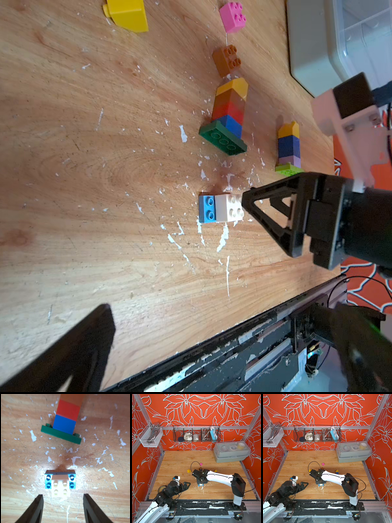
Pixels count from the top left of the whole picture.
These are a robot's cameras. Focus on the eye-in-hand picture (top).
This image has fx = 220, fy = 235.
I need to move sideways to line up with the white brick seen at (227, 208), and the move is 9 millimetres right.
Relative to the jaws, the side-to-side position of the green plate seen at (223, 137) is 3 millimetres right.
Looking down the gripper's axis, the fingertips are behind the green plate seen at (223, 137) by 220 millimetres.
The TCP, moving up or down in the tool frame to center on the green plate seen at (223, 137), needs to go 15 millimetres up.
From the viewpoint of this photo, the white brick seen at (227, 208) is 299 millimetres away.
